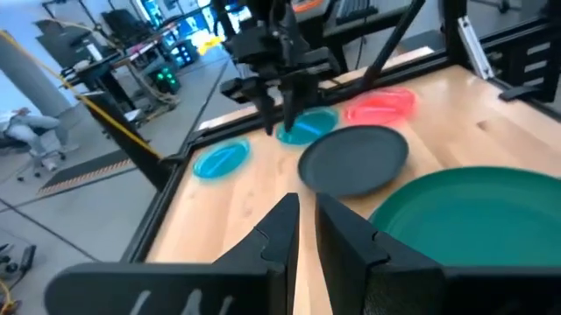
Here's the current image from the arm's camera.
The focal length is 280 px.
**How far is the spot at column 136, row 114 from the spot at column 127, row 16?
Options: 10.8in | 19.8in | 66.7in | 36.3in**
66.7in

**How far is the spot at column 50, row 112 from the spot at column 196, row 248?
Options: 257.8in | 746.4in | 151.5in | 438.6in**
257.8in

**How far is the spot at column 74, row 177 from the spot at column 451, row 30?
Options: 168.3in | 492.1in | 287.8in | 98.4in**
168.3in

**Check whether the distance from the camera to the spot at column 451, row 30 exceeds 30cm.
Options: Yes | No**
Yes

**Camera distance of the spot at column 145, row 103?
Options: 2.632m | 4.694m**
4.694m

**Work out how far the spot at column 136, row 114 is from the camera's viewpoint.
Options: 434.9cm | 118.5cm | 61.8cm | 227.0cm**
434.9cm

